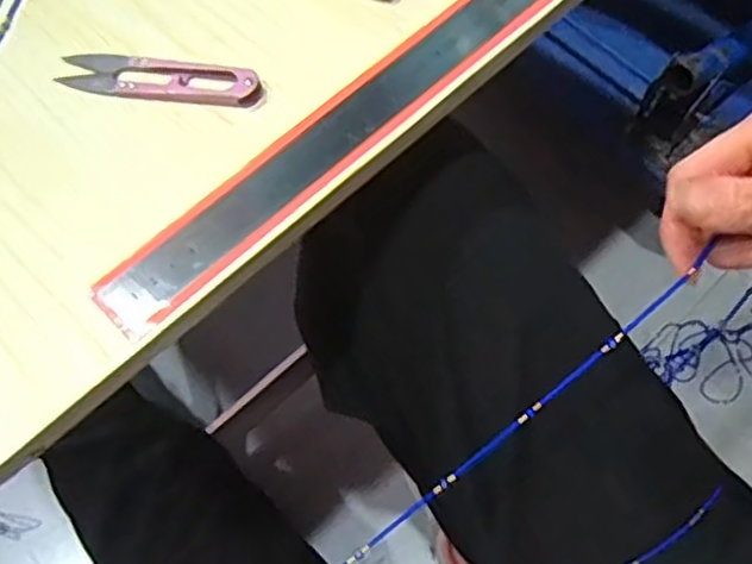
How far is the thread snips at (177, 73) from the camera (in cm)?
36.6
